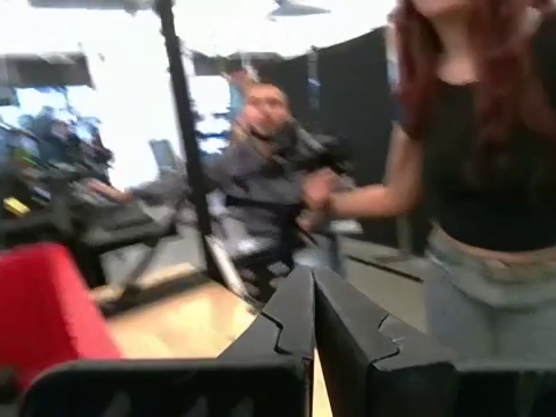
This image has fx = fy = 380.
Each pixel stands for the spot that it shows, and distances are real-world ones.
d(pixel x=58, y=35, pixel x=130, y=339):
163.4 in
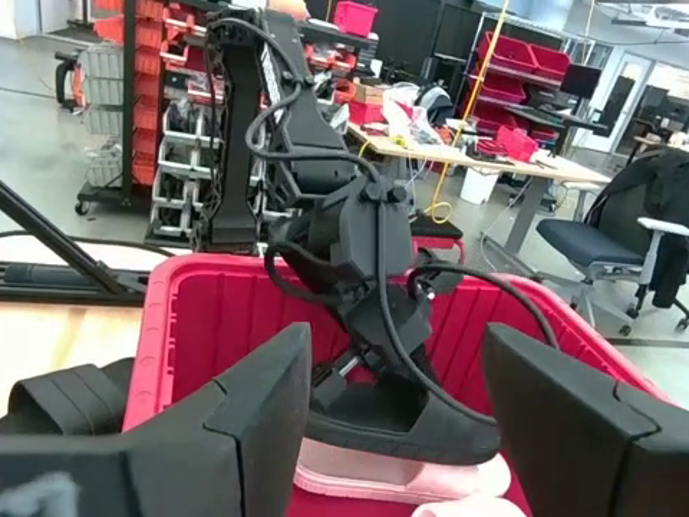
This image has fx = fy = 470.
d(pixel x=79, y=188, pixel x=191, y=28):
48.7 in
